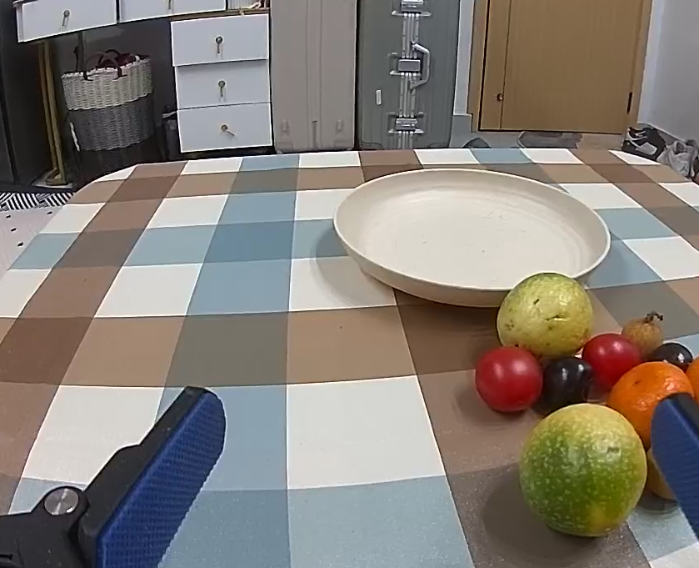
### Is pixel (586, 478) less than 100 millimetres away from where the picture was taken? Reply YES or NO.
NO

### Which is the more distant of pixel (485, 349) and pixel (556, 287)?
pixel (485, 349)

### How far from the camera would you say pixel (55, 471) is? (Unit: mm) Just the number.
201

